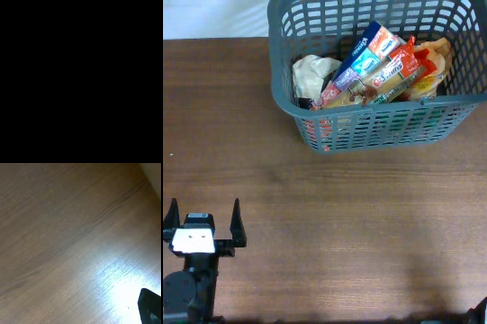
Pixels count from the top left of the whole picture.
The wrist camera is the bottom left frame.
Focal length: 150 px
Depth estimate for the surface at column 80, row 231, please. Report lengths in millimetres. Roughly 364 millimetres.
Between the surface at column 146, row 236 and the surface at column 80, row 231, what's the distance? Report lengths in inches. Roughly 7.2 inches.
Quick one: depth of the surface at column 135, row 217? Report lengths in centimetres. Roughly 40.4 centimetres.
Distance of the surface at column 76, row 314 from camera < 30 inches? Yes.
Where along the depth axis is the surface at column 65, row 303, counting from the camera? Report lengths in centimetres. Roughly 36.1 centimetres.
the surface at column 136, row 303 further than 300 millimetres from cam Yes.
